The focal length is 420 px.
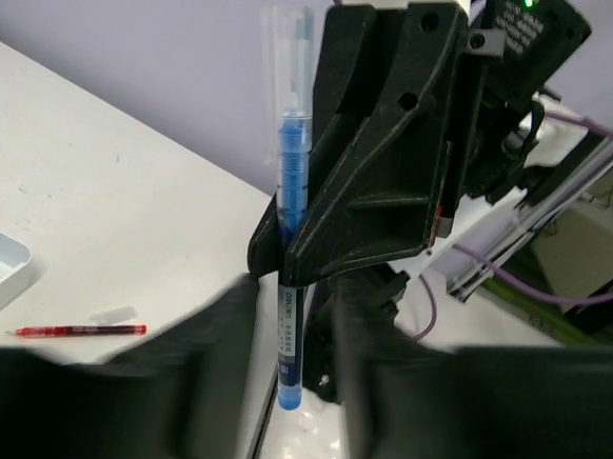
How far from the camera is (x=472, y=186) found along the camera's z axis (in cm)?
29.6

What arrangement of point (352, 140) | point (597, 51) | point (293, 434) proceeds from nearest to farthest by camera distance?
1. point (352, 140)
2. point (293, 434)
3. point (597, 51)

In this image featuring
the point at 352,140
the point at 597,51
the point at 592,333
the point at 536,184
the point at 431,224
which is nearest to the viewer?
the point at 352,140

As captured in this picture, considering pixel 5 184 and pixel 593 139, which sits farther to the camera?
pixel 5 184

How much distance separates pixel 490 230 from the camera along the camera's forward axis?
0.742 metres

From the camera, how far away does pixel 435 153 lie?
166 mm

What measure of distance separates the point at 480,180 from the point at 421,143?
0.491 ft

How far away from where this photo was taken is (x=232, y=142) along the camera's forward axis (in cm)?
75.9

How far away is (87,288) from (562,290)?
3.473 meters

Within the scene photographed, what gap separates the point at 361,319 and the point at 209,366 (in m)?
0.038

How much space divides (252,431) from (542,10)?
426 mm

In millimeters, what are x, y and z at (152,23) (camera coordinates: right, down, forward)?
(-250, -333, 675)

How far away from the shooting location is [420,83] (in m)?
0.152

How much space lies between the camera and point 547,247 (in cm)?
343.0

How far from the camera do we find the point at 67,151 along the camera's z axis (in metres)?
0.587

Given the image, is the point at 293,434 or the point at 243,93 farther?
the point at 243,93

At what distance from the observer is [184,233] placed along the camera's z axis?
1.911 ft

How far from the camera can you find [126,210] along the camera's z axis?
561 millimetres

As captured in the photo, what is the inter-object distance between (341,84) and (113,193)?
1.609 feet

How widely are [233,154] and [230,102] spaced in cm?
9.4

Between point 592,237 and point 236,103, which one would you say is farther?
point 592,237

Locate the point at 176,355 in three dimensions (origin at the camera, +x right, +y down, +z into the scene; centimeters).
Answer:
(-2.4, 2.3, 7.6)

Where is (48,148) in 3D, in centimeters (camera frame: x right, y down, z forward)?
(-35.5, -11.1, 57.2)
